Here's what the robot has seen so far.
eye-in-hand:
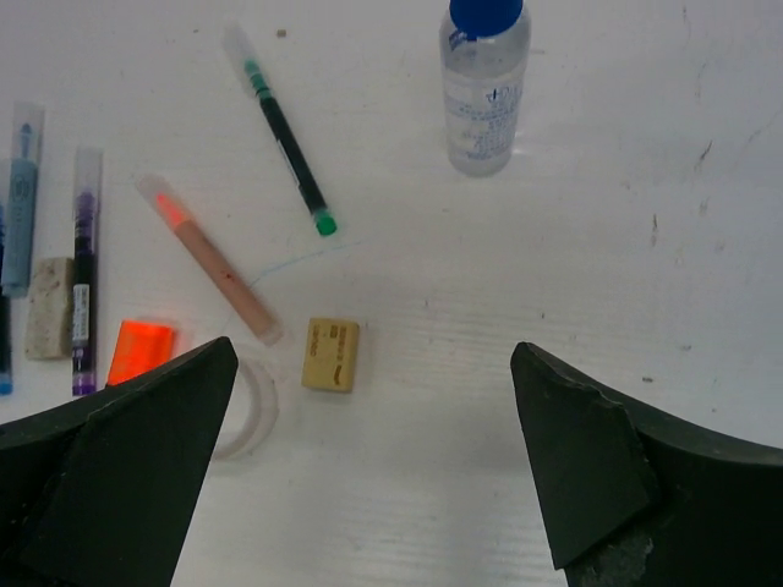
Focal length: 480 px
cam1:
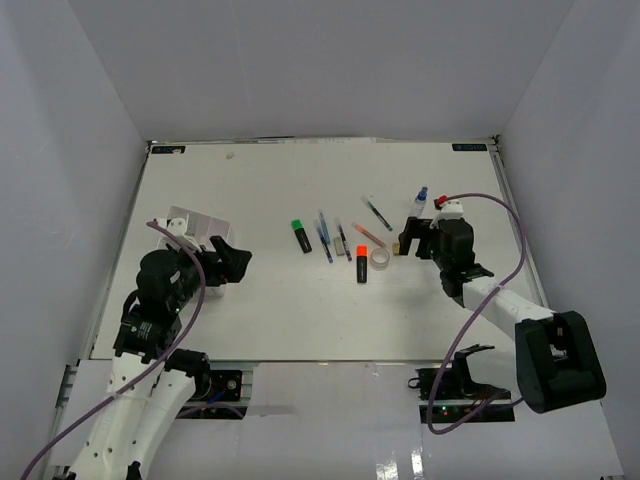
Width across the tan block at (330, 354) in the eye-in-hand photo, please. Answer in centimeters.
2.4
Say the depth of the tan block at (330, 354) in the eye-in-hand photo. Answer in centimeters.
21.8
